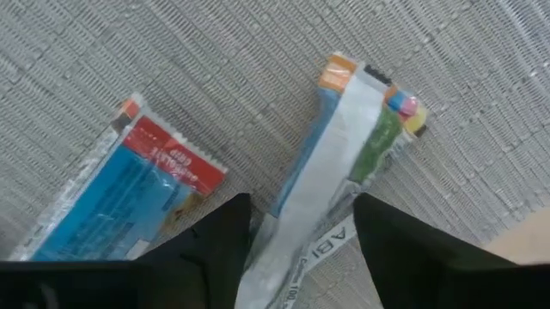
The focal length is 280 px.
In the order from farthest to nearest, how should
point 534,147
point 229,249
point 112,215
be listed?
point 534,147
point 112,215
point 229,249

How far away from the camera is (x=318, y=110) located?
109mm

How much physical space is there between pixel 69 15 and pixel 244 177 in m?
0.085

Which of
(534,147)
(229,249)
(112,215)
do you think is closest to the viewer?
(229,249)

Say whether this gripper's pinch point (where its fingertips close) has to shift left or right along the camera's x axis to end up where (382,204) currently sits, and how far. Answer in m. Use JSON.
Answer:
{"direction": "right", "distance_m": 0.025}

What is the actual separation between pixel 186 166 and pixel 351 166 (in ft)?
0.194

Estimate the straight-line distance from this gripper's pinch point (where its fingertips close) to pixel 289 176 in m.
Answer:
0.013

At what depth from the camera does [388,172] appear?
11.8 cm

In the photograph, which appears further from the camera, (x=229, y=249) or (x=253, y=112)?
(x=253, y=112)

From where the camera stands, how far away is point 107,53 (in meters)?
0.101

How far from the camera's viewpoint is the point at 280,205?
0.339 feet

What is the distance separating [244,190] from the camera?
115 millimetres

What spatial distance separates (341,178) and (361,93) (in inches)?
1.19

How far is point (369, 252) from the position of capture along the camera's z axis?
92mm

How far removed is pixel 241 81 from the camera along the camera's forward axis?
0.347ft

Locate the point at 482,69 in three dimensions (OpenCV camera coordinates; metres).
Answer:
(0.082, -0.035, 0.110)

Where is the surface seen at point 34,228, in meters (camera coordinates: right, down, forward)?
(-0.099, 0.030, 0.113)

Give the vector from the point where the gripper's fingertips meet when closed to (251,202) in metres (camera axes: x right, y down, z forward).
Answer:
(-0.021, 0.000, 0.006)

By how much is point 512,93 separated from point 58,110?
0.589 ft

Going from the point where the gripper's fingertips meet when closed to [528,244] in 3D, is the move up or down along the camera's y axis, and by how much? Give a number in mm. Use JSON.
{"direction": "down", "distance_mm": 23}

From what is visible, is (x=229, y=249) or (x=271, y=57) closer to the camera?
(x=229, y=249)

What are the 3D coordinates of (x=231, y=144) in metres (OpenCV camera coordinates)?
(-0.017, -0.005, 0.110)

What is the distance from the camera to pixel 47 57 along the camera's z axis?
0.100m

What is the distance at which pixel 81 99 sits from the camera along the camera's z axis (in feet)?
0.340

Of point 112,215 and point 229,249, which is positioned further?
point 112,215

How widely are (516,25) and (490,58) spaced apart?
1.5cm

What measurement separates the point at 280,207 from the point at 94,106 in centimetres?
7.9
